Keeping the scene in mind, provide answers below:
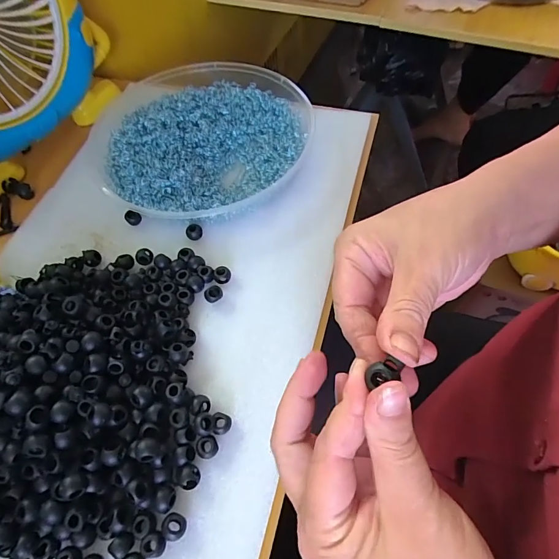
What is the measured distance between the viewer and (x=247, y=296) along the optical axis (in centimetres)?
34.1

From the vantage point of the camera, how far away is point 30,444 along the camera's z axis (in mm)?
248

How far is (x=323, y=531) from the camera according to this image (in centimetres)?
16.3

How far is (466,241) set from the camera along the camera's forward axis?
19.0cm

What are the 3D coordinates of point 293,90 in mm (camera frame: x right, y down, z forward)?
(16, -225, 448)

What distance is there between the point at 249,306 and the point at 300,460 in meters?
0.16

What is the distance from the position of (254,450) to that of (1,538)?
0.558ft

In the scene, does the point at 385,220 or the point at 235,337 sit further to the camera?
the point at 235,337

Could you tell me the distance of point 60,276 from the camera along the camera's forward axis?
334 mm

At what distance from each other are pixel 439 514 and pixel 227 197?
32.0cm

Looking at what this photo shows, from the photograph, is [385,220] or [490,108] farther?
[490,108]

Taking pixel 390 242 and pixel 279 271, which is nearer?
pixel 390 242

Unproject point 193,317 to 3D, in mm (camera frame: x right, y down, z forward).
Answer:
(-75, 34, 332)

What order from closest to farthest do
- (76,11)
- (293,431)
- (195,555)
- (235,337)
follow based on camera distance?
1. (293,431)
2. (195,555)
3. (235,337)
4. (76,11)

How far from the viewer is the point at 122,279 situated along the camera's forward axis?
1.123 feet

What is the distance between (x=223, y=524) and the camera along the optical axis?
0.26m

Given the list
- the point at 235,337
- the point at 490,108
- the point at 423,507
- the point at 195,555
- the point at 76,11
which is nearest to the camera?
the point at 423,507

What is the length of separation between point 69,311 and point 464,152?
0.76 meters

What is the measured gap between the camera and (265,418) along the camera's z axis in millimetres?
287

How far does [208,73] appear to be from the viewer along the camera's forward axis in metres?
0.49

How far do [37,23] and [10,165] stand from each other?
166 millimetres

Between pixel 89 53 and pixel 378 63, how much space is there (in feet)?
1.64

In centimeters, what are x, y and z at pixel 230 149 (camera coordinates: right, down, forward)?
(-5.6, -14.7, 42.8)
